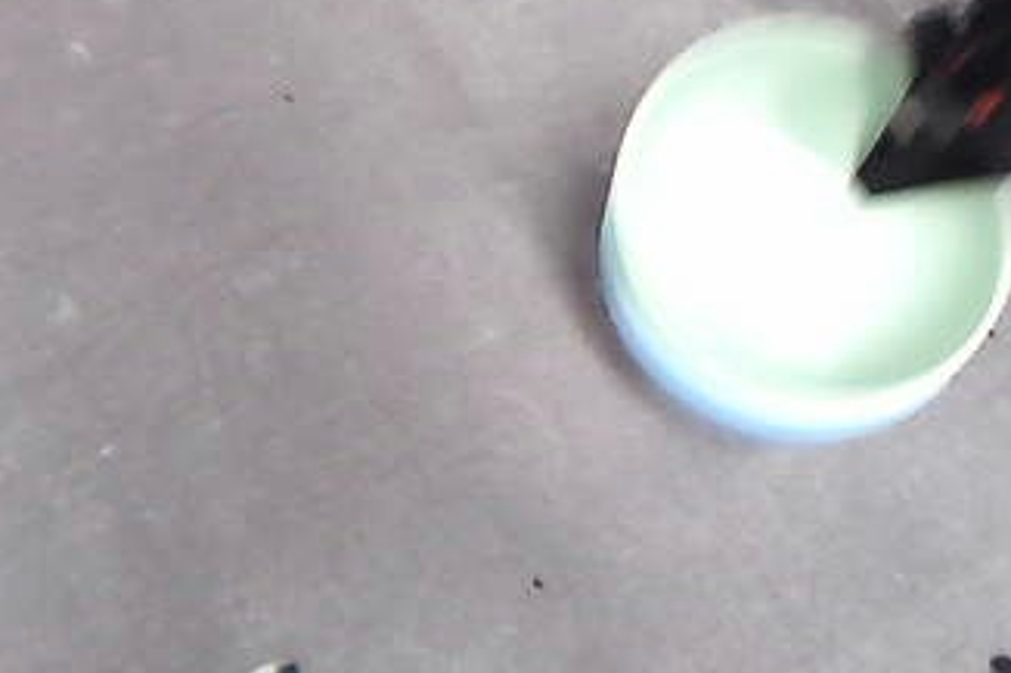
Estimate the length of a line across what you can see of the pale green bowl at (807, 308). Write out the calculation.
Real size ~ 14.8 cm
Edge pixels: (671, 66), (918, 408)
Size in pixels = sqrt((918 - 671)**2 + (408 - 66)**2) = 422 px
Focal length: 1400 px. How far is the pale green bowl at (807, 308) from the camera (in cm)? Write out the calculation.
Depth = focal length * real size / size in pixels = 1400 * 14.8 / 422 = 49.1 cm
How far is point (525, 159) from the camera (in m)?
0.601
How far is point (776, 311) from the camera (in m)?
0.505
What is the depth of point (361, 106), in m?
0.604
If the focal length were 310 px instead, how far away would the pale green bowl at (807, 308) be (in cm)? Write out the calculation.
Depth = focal length * real size / size in pixels = 310 * 14.8 / 422 = 10.9 cm
